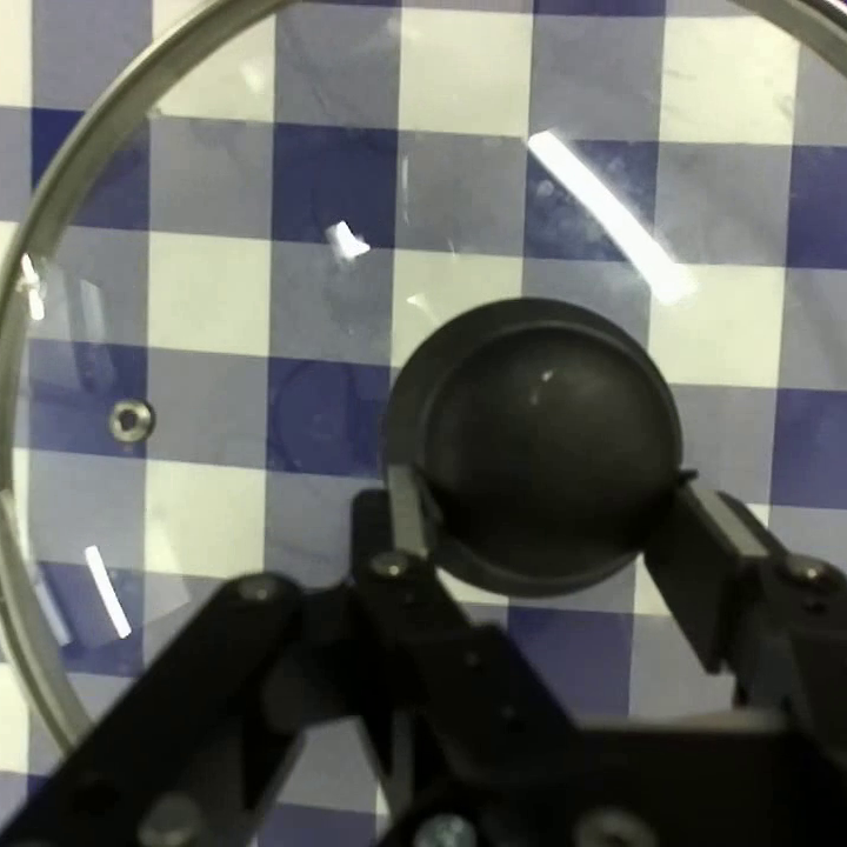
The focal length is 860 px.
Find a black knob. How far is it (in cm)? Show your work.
Pixel: (548, 411)
Opposite edges: (461, 314), (608, 576)
Apparent size = sqrt((608 - 461)^2 + (576 - 314)^2) = 300 px
Actual size: about 5.8 cm
Distance = focal length * actual size / apparent size = 860 * 5.8 / 300 = 16.6 cm
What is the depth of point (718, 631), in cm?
13.8
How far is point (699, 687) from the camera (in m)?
0.304
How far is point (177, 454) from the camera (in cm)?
31.4
